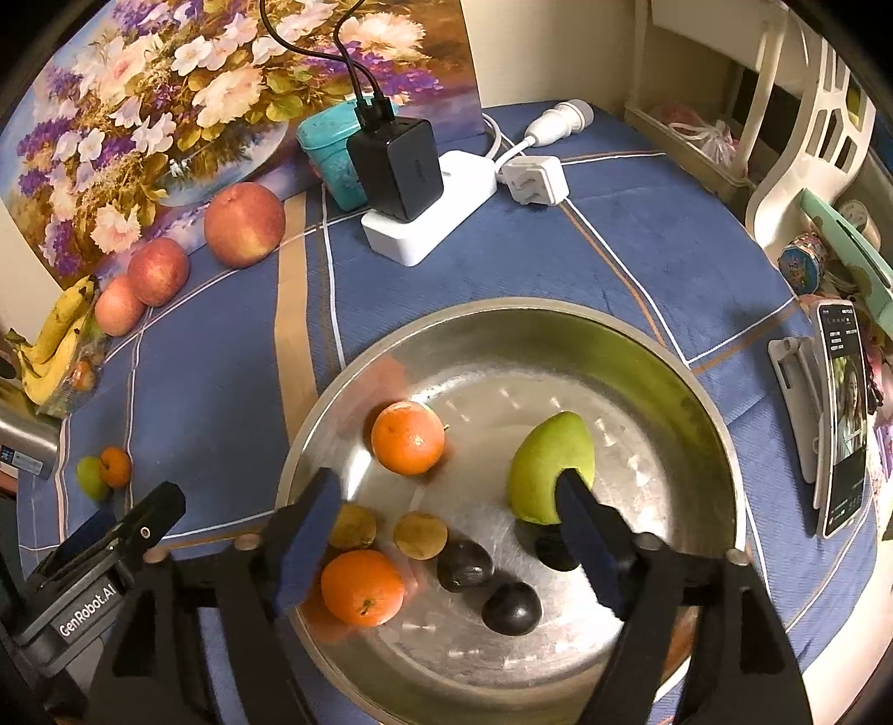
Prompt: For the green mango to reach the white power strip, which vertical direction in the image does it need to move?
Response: up

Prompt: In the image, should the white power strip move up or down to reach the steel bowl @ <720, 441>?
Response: down

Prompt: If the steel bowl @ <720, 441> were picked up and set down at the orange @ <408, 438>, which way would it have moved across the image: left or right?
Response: left

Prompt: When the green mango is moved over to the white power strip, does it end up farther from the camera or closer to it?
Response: farther

